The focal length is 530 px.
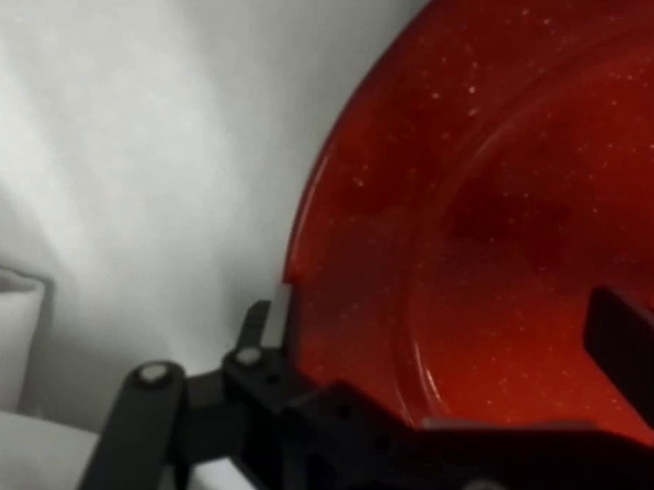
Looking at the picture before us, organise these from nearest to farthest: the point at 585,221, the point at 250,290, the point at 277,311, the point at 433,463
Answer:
the point at 433,463 < the point at 277,311 < the point at 585,221 < the point at 250,290

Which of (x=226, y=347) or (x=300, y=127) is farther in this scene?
(x=226, y=347)

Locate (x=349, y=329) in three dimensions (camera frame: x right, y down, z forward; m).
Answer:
(0.007, 0.027, 0.166)

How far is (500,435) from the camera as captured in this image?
9.5 centimetres

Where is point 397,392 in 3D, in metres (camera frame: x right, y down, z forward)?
(0.024, 0.050, 0.177)

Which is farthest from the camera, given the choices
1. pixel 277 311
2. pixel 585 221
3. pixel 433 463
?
pixel 585 221

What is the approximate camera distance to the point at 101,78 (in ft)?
0.540

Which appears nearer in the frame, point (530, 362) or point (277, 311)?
point (277, 311)

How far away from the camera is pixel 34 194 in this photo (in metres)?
0.179

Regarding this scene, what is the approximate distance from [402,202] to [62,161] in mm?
111

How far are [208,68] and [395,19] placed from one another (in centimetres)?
5.8

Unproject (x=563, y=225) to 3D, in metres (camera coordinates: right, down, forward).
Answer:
(0.073, -0.006, 0.161)

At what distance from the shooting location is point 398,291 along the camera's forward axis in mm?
167

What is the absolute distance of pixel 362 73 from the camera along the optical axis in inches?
6.31

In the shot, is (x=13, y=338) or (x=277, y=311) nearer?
(x=277, y=311)

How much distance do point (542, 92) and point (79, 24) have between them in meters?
0.137

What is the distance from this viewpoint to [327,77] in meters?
0.161

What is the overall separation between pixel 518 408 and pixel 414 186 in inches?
3.53

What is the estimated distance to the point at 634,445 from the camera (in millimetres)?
91

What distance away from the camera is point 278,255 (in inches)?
7.18

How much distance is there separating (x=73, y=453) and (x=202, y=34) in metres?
0.129

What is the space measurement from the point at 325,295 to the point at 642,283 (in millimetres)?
102

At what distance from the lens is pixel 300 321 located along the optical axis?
6.31 inches
